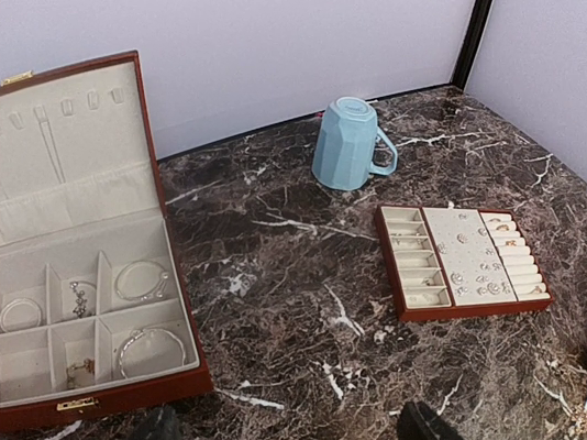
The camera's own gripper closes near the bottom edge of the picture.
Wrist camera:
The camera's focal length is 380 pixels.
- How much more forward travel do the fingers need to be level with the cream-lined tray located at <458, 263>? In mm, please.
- Something like 296 millimetres.
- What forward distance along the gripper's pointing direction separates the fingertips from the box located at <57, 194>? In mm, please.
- That'd be 259 millimetres.
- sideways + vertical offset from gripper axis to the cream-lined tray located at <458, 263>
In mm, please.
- Go 204 millimetres to the right and 119 millimetres down.
